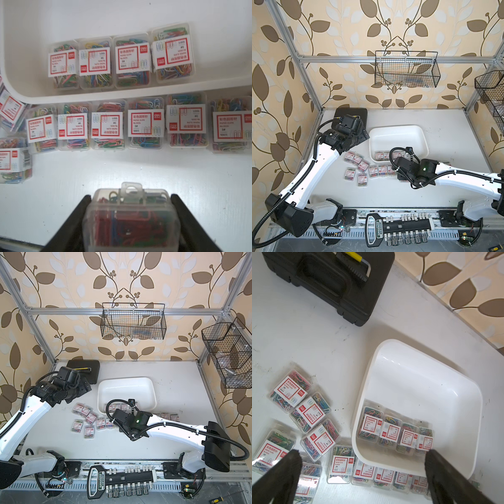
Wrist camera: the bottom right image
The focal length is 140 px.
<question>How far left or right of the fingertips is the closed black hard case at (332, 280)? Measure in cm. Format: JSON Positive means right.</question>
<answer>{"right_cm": -6.6}</answer>
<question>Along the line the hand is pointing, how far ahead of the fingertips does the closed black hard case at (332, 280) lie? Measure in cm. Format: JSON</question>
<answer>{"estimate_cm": 29.4}</answer>
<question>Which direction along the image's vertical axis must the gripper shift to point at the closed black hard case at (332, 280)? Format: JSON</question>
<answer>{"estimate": "up"}</answer>
